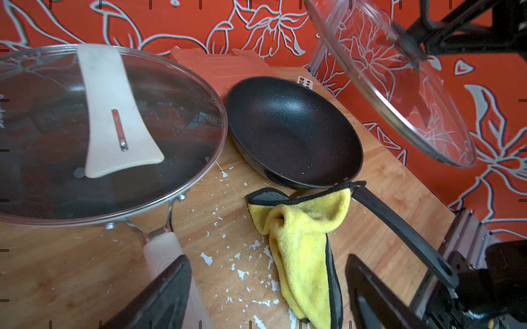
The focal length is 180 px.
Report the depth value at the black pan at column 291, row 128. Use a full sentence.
The depth of the black pan at column 291, row 128 is 50.3 centimetres.
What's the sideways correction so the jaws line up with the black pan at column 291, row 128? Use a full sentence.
With respect to the gripper tips, the lateral displacement of the black pan at column 291, row 128 is 6.7 centimetres right.
